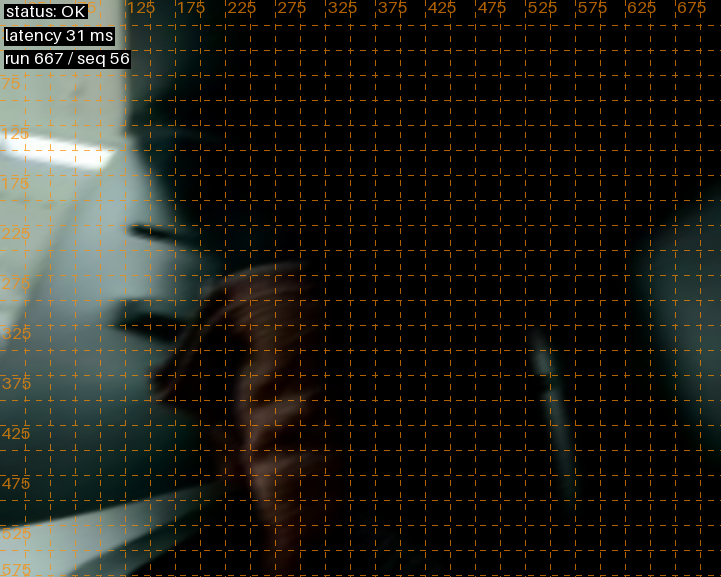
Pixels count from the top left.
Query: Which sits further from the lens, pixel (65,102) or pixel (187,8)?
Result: Pixel (65,102).
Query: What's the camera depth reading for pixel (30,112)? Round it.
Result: 1.8 metres.
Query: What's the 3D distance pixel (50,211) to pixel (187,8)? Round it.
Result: 3.4 metres.
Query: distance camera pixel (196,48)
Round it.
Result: 0.2 metres.
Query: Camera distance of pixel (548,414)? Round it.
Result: 0.2 metres.
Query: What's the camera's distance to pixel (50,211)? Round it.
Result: 2.4 metres.
